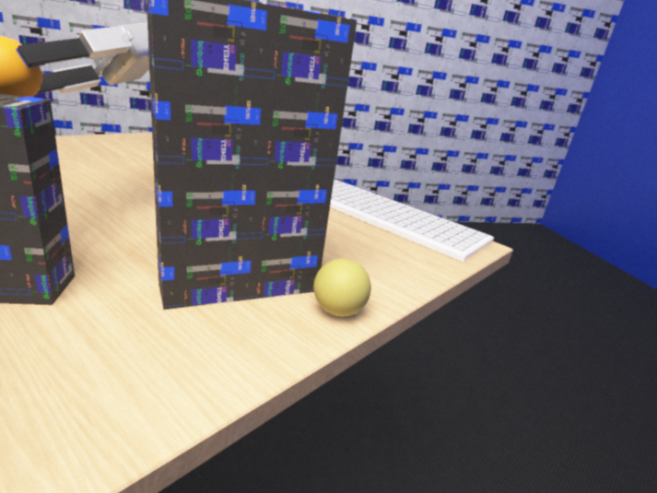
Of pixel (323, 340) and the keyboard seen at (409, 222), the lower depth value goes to pixel (323, 340).
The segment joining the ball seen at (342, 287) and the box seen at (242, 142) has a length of 186 mm.
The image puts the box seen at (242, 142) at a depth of 428 mm.
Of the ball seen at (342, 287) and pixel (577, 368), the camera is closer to the ball seen at (342, 287).
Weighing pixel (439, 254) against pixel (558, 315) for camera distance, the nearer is pixel (439, 254).
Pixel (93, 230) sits 623 mm from the camera.
